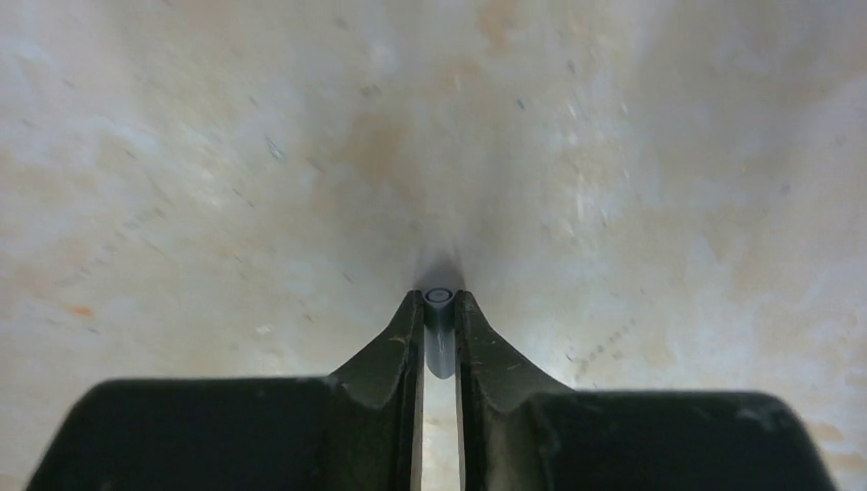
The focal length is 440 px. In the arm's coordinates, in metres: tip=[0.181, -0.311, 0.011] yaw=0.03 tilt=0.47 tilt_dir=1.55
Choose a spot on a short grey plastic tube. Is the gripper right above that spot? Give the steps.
Short grey plastic tube: at (438, 296)
Where the gripper would land: (440, 303)
Gap right in the picture ≈ -0.001 m
Gap up in the picture ≈ 0.003 m
Picture right, in the arm's axes = (cos(yaw), sin(yaw)) = (cos(0.03), sin(0.03)) = (1.000, 0.030)
Picture up, in the arm's axes = (-sin(yaw), cos(yaw)) = (-0.030, 1.000)
Move = gap right · picture right + gap up · picture up = -0.001 · (1.000, 0.030) + 0.003 · (-0.030, 1.000) = (-0.001, 0.003) m
Goal = tip + move = (0.181, -0.311) + (-0.001, 0.003) = (0.180, -0.308) m
Length of the move = √((-0.001)² + 0.003²) = 0.003 m
Lined up (within 0.02 m)? 0.003 < 0.02, so yes
